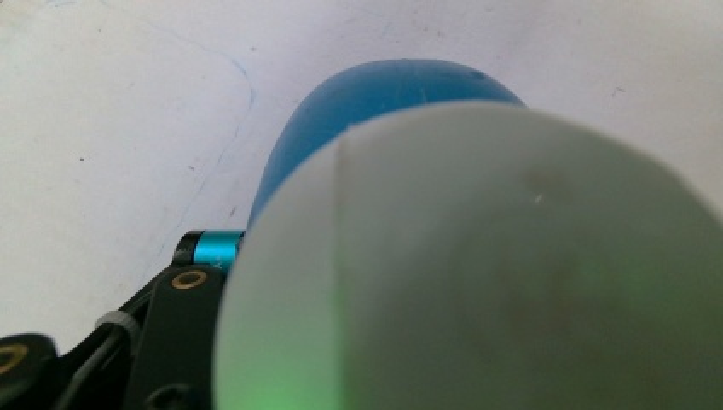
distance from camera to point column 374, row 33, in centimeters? 24.3 centimeters
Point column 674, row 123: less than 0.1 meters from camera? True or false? false
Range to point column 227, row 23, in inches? 9.8 inches
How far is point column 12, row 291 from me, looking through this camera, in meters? 0.212 meters
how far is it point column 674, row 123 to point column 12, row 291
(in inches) 15.8 inches
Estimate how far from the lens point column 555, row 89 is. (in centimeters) 22.9 centimeters
